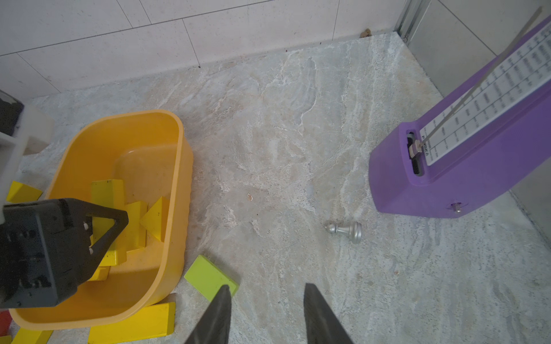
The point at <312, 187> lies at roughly 0.28 metres from the camera.
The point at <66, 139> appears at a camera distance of 0.37 metres.
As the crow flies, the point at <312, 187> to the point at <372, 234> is 0.09 metres.
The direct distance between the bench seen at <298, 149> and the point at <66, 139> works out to 0.44 metres.
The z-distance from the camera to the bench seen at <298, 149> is 0.31 metres.
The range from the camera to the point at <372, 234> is 0.25 metres.
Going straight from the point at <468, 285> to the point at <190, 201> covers 0.36 metres.
